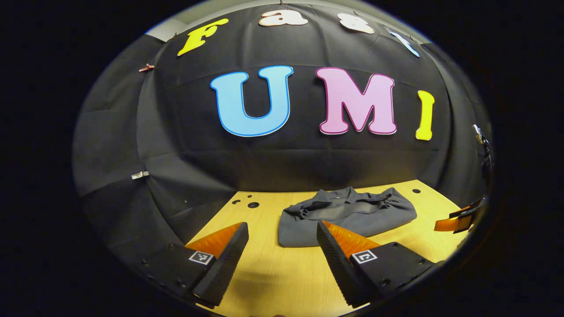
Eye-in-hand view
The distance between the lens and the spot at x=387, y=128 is 45.8 cm.
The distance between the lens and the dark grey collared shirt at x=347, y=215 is 40.0 cm.
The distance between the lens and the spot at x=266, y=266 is 26.7 cm.
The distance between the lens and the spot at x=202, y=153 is 60.4 cm.
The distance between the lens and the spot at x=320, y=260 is 27.0 cm.
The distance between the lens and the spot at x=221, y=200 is 72.8 cm.
